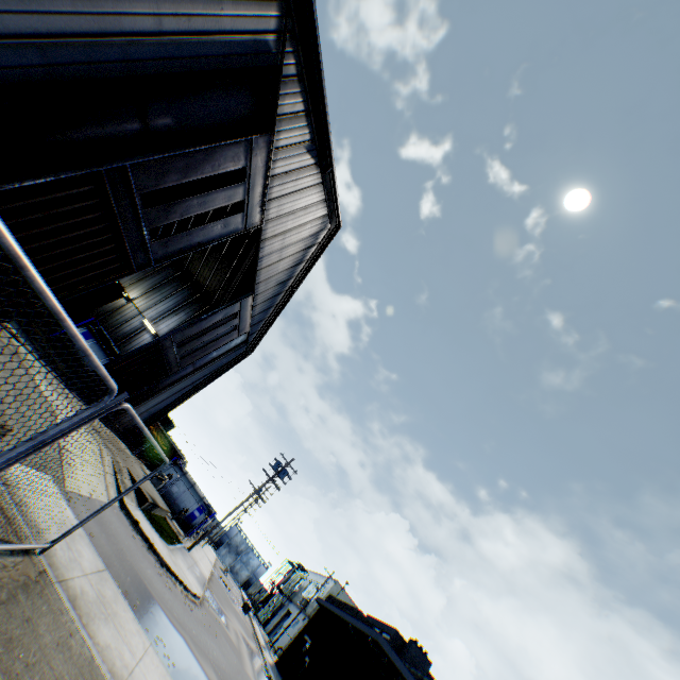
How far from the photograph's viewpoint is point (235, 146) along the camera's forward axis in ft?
40.0

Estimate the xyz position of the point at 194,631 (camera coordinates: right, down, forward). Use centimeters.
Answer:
(-533, 1072, 1250)

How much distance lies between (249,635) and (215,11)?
126ft

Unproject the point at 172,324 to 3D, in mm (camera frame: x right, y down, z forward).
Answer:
(-14081, -1296, 28609)

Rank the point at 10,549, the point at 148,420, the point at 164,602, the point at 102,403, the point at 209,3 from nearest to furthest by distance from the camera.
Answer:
the point at 102,403 < the point at 10,549 < the point at 209,3 < the point at 164,602 < the point at 148,420

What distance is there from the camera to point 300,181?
16391mm

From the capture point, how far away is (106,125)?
9.58 meters

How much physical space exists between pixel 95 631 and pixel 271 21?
48.9ft

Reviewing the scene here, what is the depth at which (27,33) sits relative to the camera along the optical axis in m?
6.95

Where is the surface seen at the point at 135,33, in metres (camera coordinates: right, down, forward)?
(-4.87, -7.30, 8.10)

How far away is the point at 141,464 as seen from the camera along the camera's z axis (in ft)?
115

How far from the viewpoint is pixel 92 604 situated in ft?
19.8

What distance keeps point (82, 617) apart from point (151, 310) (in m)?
27.2

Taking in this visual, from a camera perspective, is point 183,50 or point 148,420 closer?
point 183,50

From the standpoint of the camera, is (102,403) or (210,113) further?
(210,113)

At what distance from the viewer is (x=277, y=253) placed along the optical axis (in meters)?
20.0

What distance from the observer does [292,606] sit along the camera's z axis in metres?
49.3

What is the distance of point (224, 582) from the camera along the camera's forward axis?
3834 cm

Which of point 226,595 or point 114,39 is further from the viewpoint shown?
point 226,595

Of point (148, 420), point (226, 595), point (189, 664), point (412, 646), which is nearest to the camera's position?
point (189, 664)

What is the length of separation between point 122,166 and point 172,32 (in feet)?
12.2

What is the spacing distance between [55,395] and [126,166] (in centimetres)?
819

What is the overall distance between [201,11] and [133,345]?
24736 mm
